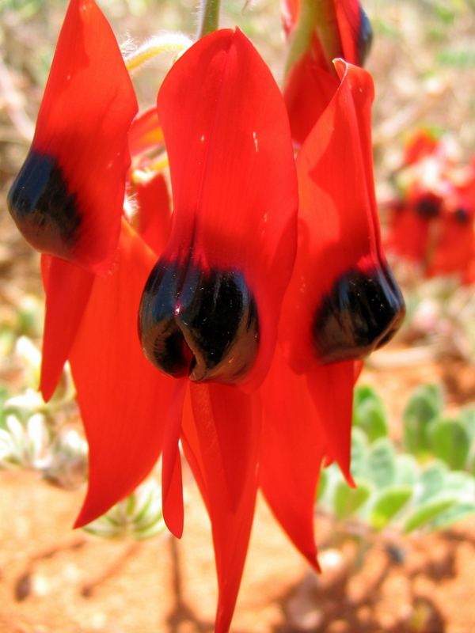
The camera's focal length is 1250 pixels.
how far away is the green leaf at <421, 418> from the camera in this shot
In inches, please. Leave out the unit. 14.1
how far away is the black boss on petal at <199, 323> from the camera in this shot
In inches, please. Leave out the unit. 7.7
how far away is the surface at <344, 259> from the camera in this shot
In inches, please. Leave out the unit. 8.3
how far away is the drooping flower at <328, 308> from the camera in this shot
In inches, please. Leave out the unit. 8.4
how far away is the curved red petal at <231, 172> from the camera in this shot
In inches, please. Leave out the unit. 7.7
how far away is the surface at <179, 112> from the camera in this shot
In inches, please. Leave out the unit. 7.7
